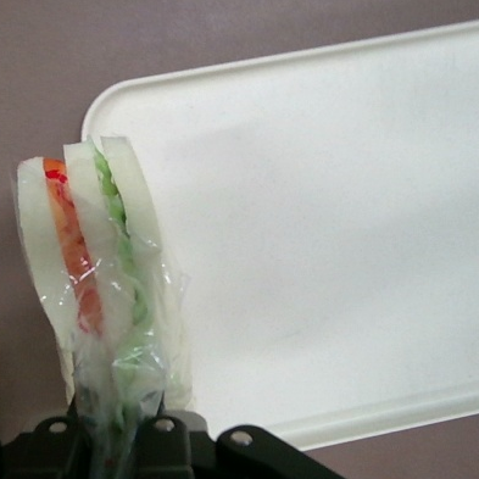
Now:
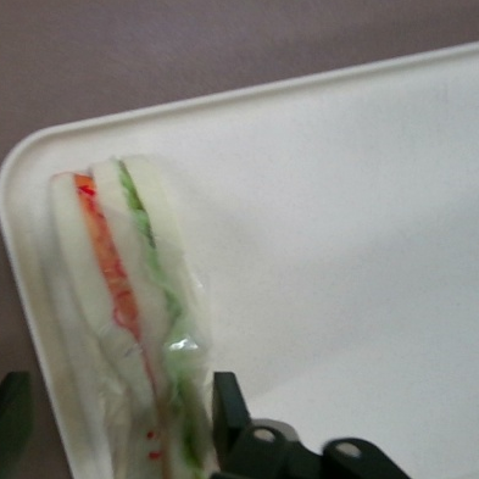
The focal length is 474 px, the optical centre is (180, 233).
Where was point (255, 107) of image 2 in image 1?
[292, 70]
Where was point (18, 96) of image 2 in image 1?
[100, 54]
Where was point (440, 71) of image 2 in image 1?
[451, 43]
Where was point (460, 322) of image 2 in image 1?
[453, 259]
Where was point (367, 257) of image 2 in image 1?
[378, 200]
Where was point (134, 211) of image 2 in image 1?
moved
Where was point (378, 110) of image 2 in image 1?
[396, 75]
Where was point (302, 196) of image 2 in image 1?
[328, 147]
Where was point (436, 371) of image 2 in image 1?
[431, 299]
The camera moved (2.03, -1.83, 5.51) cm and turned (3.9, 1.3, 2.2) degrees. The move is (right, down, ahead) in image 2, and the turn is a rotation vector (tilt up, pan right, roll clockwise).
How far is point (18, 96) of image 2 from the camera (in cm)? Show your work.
Match in image 1: (100, 54)
Lens distortion: small
Corrected for the turn = (100, 54) rotated by (-3.9, -1.3, -2.2) degrees = (85, 93)
Parallax in x = 85 - 18 = 67 px
Pixels from centre = 85 - 180 = -95 px
Depth = (focal length · move right - pixels from centre · move ahead) / parallax = (474 · 2.03 - (-95) · 5.51) / 67 = (962.22 - (-523.45)) / 67 = 1485.67 / 67 = 22.2 cm
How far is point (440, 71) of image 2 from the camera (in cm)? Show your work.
Match in image 1: (451, 43)
Lens distortion: small
Corrected for the turn = (451, 43) rotated by (-3.9, -1.3, -2.2) degrees = (424, 72)
Parallax in x = 424 - 440 = -16 px
Pixels from centre = 424 - 180 = 244 px
Depth = (focal length · move right - pixels from centre · move ahead) / parallax = (474 · 2.03 - 244 · 5.51) / (-16) = (962.22 - 1344.44) / (-16) = -382.22 / (-16) = 23.9 cm
